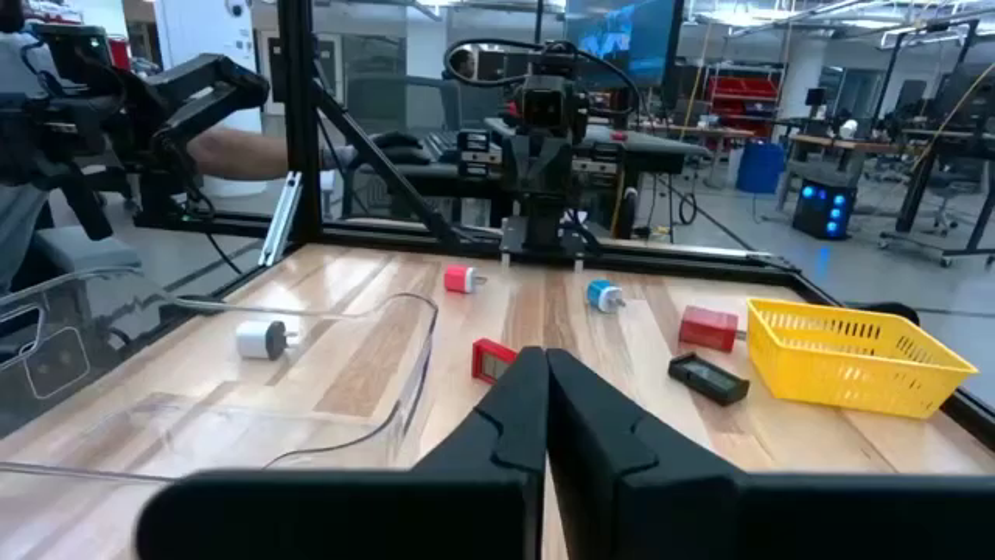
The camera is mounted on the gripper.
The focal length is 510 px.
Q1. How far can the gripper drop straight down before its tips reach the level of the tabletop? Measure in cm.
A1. 19.8 cm

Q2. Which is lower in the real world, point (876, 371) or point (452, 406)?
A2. point (452, 406)

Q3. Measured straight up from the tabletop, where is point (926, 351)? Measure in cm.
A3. 4.3 cm

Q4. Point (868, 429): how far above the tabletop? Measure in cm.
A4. 0.0 cm

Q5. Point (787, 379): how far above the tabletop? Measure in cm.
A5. 2.4 cm

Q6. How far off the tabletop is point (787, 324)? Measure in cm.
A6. 3.3 cm

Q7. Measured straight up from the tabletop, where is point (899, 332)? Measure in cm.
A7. 4.2 cm

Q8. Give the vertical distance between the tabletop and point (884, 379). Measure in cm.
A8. 3.9 cm

